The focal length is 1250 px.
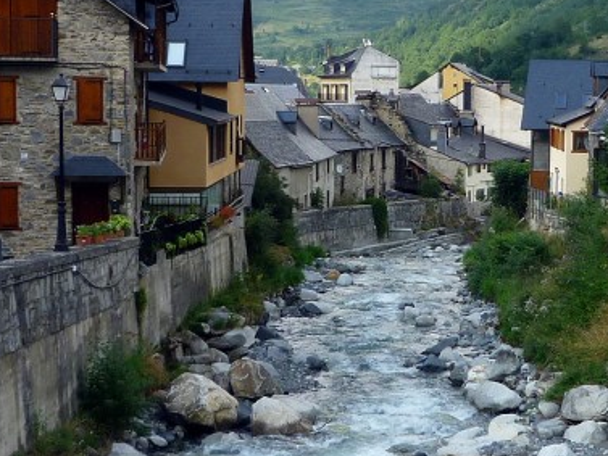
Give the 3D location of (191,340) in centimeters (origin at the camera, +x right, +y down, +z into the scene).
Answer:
(-269, 275, 3121)

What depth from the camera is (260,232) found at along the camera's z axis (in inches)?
1803

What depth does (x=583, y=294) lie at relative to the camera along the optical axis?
29.3 metres

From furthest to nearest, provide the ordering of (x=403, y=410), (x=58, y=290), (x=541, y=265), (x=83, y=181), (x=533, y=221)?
(x=533, y=221) > (x=541, y=265) > (x=83, y=181) > (x=403, y=410) > (x=58, y=290)

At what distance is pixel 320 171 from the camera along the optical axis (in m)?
64.2

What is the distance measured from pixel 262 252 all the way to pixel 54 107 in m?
14.1

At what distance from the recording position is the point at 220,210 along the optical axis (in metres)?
39.6

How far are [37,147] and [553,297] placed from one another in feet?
44.4

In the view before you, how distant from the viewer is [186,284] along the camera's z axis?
33.6m

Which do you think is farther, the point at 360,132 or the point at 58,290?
the point at 360,132

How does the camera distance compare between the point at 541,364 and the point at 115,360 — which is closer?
the point at 115,360

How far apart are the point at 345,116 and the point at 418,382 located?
50801 millimetres

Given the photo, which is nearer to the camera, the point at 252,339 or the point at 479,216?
the point at 252,339

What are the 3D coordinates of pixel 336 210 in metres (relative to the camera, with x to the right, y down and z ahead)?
(1.64, -0.87, 62.05)

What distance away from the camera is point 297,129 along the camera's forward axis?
66.5 m

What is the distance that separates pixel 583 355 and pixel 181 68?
754 inches

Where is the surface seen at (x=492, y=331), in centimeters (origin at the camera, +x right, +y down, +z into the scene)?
(539, 296, 3551)

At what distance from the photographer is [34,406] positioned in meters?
20.8

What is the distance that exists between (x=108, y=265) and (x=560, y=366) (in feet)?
32.7

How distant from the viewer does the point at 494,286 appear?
132 feet

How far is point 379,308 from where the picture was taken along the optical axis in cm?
4243

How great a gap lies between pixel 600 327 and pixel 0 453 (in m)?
13.5

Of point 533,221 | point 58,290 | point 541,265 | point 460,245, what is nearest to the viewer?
point 58,290
